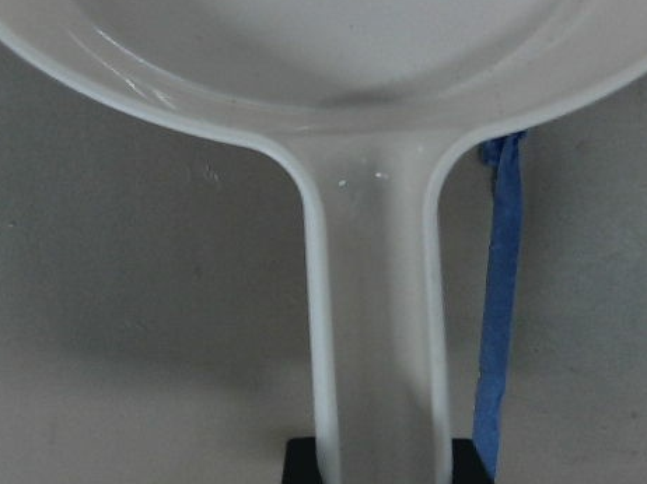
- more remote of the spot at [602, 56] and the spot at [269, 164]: The spot at [269, 164]
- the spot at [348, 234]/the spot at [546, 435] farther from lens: The spot at [546, 435]
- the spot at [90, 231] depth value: 214 mm
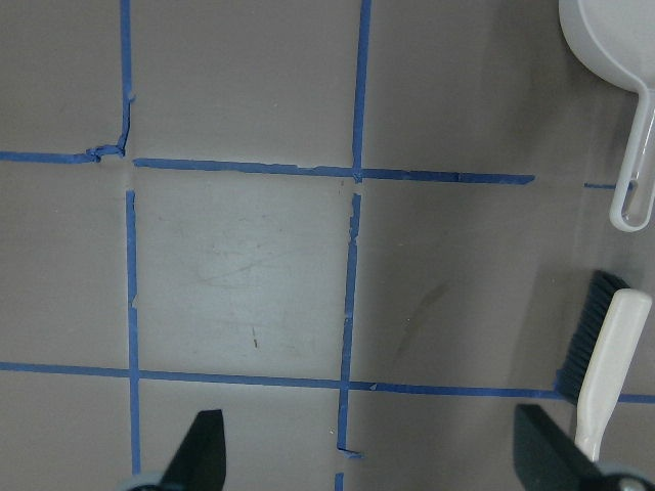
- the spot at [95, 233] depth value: 511 mm
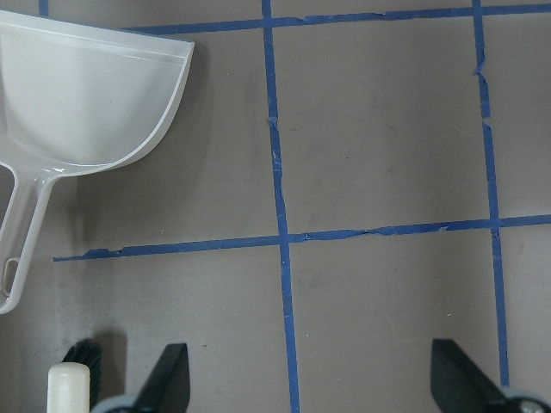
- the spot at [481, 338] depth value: 450 mm
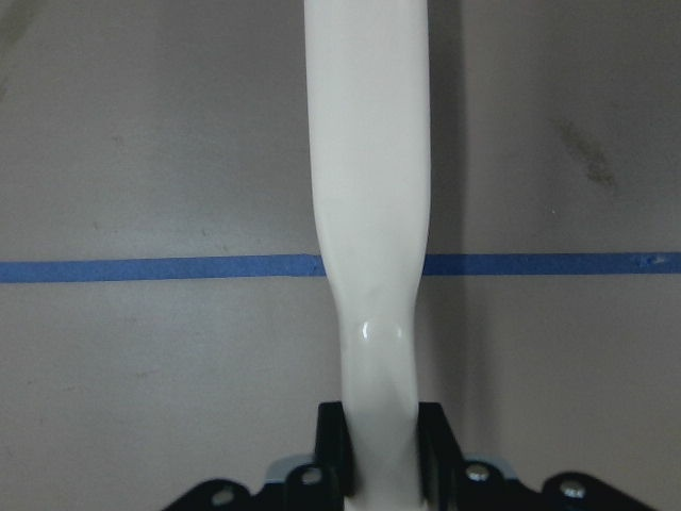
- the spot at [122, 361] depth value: 237 mm
